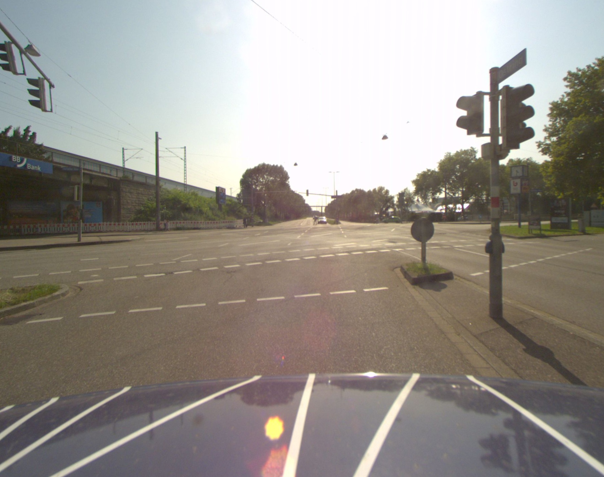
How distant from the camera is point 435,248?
1400cm

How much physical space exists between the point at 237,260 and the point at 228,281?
3571mm

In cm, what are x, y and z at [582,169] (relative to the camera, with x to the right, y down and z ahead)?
(2714, -663, 2841)

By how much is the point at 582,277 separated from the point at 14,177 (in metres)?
37.1

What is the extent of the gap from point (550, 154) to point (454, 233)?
2132 cm

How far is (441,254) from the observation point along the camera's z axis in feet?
40.0

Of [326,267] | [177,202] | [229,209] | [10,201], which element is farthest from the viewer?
[229,209]

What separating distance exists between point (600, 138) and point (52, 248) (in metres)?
41.9

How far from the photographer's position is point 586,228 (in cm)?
2279

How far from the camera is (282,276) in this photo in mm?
8475

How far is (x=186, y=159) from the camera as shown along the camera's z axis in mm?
54105

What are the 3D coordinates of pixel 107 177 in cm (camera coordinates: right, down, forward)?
(-2134, -676, 3429)

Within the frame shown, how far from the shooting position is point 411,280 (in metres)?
7.00

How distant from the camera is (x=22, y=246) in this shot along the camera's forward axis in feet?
54.4

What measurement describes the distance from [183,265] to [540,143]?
4117cm

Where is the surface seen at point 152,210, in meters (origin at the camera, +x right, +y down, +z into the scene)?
(-19.18, -3.73, 40.23)

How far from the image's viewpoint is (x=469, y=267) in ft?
30.4

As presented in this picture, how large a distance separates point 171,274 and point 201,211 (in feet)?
119

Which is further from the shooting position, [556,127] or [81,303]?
[556,127]

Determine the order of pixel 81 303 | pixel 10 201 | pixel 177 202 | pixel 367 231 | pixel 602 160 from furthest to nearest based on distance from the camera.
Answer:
1. pixel 177 202
2. pixel 10 201
3. pixel 602 160
4. pixel 367 231
5. pixel 81 303

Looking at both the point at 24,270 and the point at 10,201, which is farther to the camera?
the point at 10,201

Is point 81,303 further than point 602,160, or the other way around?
point 602,160

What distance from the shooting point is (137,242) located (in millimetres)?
19843
